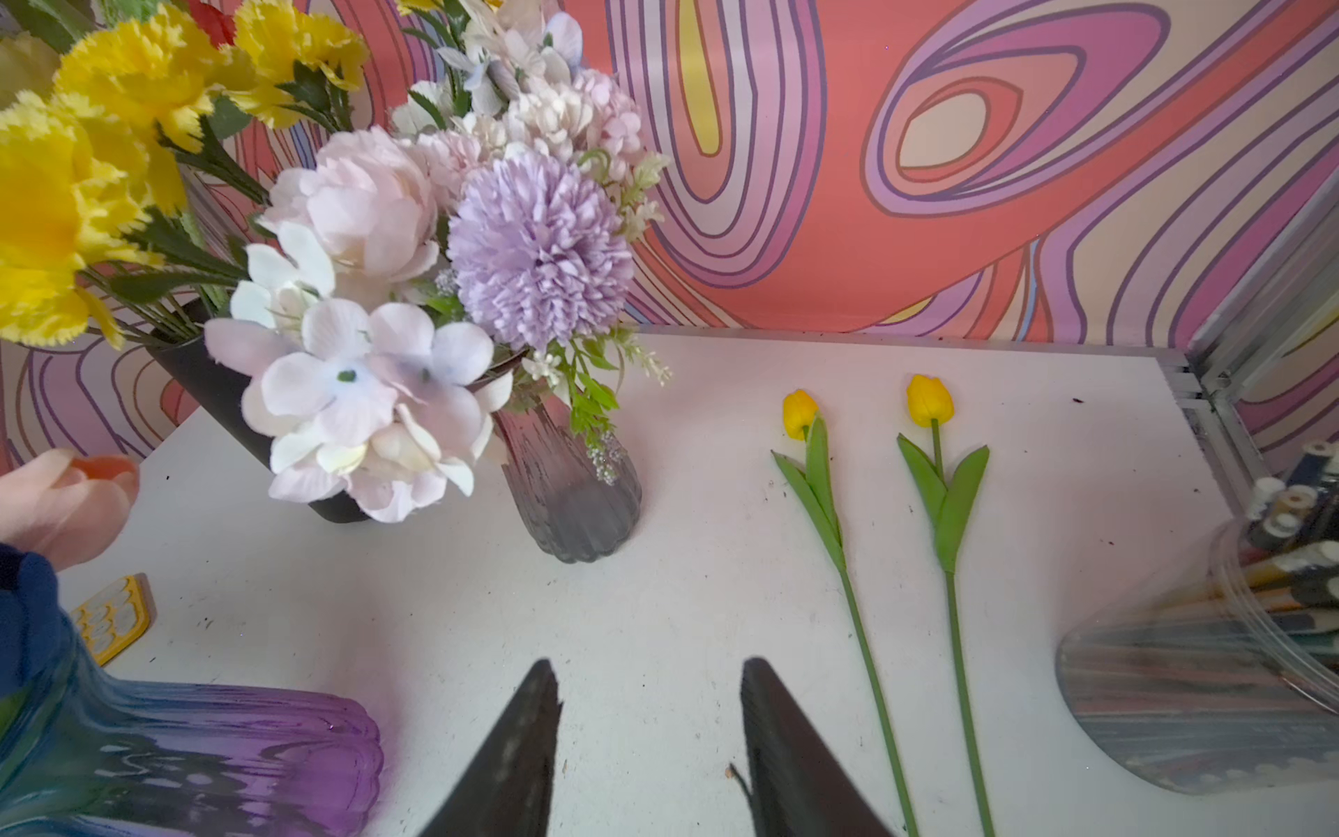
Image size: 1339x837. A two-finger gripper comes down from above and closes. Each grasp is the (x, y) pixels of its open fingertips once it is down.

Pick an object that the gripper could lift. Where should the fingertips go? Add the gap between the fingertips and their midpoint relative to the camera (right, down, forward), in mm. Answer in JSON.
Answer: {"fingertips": [[769, 472], [839, 476]], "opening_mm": 59, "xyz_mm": [138, 47, 411]}

